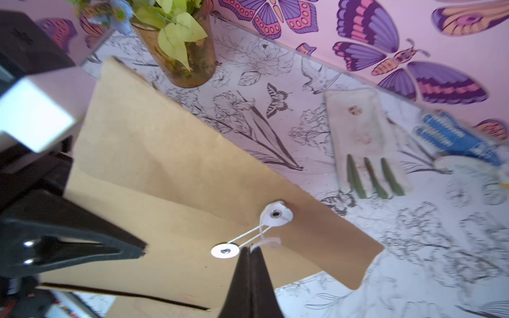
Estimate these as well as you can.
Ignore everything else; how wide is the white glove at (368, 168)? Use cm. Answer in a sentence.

The estimated width of the white glove at (368, 168) is 13.5 centimetres.

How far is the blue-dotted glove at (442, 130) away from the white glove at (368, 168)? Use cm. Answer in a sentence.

A string stretched from the blue-dotted glove at (442, 130) to the white glove at (368, 168) would measure 20.0 centimetres.

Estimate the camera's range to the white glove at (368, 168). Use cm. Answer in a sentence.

The distance from the camera to the white glove at (368, 168) is 39.8 centimetres.

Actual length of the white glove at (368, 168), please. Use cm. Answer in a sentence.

Along its longest axis, the white glove at (368, 168) measures 23.6 centimetres.

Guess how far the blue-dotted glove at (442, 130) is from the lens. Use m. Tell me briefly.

The blue-dotted glove at (442, 130) sits 0.414 metres from the camera.

